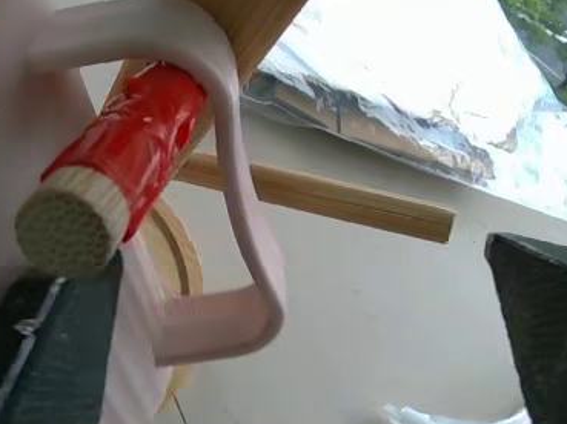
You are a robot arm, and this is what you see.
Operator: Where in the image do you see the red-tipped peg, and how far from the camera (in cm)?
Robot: (123, 152), 6.6 cm
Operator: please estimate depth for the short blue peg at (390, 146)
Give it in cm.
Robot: not in frame
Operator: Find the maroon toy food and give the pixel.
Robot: not in view
